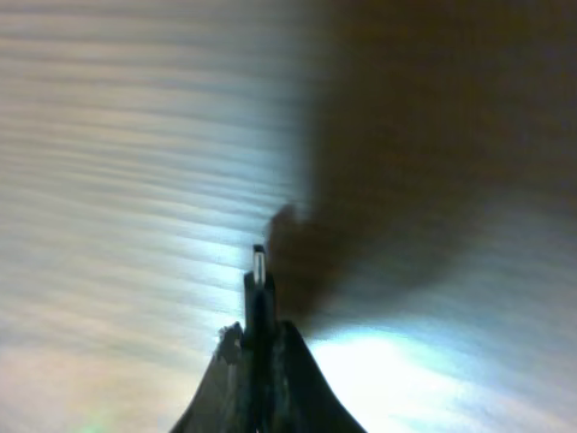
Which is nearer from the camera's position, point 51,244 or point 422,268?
point 422,268

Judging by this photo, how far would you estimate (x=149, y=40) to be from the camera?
7.2cm

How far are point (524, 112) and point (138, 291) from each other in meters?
0.095

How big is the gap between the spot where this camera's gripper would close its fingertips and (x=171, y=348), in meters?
0.030

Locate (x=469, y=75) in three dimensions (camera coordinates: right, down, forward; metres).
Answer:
(0.029, -0.023, 0.065)

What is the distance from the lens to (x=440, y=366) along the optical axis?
9.3 cm

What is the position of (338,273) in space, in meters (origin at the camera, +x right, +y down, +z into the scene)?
(0.011, 0.013, 0.087)

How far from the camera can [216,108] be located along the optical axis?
0.076 m

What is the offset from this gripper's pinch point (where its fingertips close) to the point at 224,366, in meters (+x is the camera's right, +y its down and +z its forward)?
(-0.003, -0.005, -0.019)

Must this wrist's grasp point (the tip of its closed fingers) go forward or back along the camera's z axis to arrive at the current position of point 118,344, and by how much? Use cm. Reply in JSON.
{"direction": "forward", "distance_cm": 2.2}

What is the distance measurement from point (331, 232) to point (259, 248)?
0.056 feet

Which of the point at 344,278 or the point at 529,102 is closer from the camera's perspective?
the point at 529,102

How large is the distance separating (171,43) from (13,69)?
40 millimetres

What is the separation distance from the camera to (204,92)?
0.245ft

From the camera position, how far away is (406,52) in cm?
6.5

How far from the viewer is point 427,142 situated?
0.071m

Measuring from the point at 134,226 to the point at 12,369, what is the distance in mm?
99

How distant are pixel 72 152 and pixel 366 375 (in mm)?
90

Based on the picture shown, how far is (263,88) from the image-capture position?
0.072 meters

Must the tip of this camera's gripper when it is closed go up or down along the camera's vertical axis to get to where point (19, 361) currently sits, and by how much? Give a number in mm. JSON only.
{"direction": "down", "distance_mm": 20}

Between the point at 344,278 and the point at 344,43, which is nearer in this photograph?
the point at 344,43

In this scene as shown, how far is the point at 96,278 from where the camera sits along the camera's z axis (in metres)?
0.105

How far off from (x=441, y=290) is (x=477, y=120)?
3.5cm

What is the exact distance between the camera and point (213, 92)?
74 millimetres

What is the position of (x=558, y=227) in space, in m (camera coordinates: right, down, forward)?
(0.047, 0.002, 0.073)
